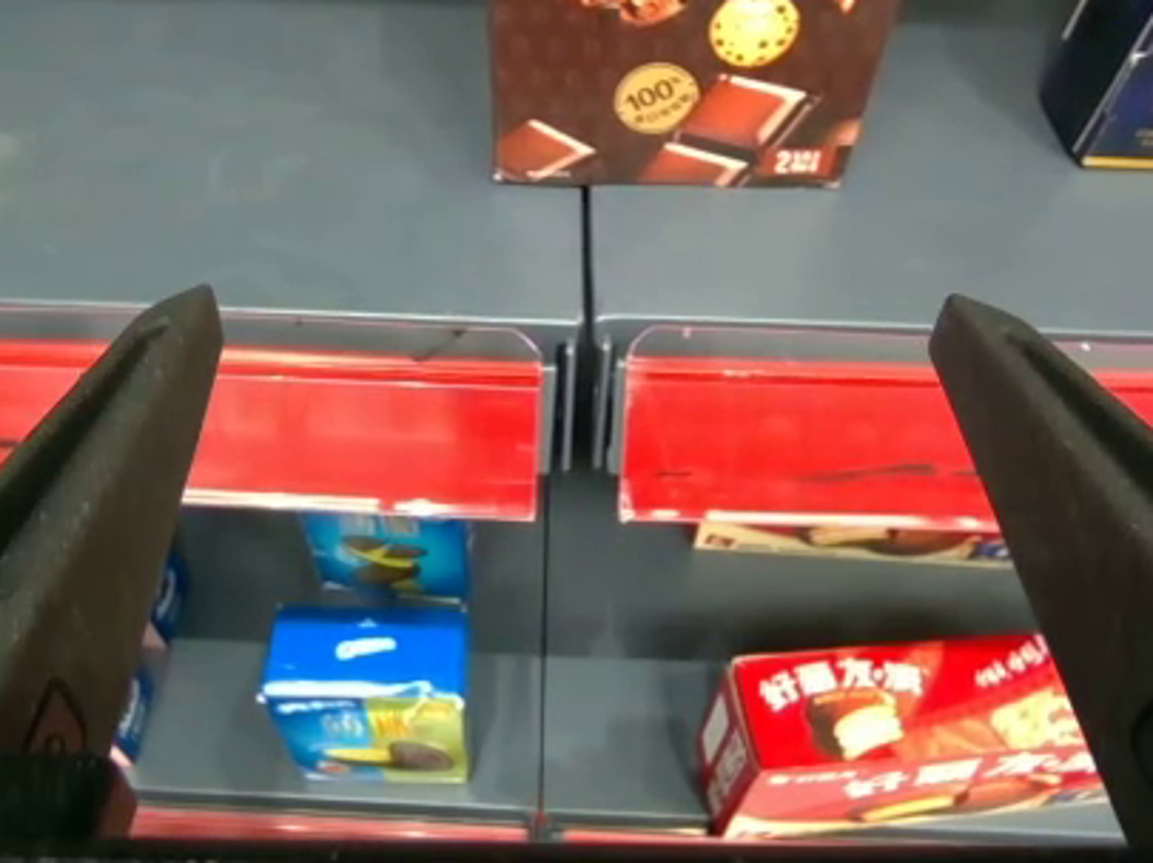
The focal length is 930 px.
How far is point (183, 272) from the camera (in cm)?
23.1
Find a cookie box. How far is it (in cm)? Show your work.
Pixel: (365, 665)
Opposite edges: (260, 694), (465, 694)
Span in pixels = 465 − 260 = 205 px
Actual span ≈ 10.2 cm
Distance = focal length × actual span ÷ span in pixels = 930 × 10.2 ÷ 205 = 46.3 cm
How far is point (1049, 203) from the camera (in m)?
0.245
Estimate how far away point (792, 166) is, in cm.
24.4
